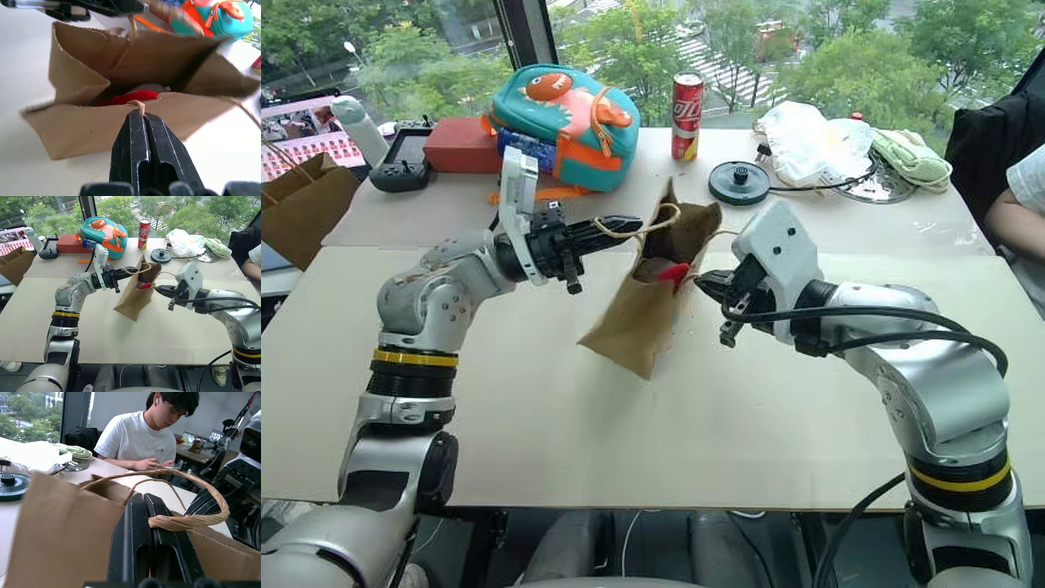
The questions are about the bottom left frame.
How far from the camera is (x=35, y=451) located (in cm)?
54.1

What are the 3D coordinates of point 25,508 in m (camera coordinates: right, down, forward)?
(-0.077, 0.012, 0.117)

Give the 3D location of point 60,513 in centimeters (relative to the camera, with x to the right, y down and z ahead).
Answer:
(-4.9, 1.6, 11.2)

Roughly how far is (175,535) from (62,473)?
0.551 metres

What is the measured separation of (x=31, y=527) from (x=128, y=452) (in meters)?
0.821

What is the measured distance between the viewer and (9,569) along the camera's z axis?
134 mm

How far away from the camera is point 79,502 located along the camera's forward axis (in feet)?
0.349

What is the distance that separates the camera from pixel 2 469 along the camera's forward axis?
0.442 m

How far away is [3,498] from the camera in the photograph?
13.36 inches

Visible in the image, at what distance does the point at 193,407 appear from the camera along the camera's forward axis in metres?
0.760

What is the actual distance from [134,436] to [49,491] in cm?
82.0

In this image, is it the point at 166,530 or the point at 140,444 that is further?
the point at 140,444

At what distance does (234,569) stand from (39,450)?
63.2 cm

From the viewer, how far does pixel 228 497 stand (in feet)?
0.569

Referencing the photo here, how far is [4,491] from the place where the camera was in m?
0.347

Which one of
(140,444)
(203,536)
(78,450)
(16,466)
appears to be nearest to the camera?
(203,536)

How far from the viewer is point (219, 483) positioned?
0.183m

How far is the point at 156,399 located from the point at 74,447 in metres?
0.482

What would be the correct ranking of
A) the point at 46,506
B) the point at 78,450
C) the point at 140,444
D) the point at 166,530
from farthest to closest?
the point at 140,444
the point at 78,450
the point at 46,506
the point at 166,530

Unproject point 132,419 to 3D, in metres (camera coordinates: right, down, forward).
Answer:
(0.007, -0.385, 0.857)

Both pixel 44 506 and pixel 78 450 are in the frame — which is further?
pixel 78 450

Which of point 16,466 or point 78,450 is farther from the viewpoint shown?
point 78,450

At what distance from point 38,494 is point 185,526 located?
10.3 cm
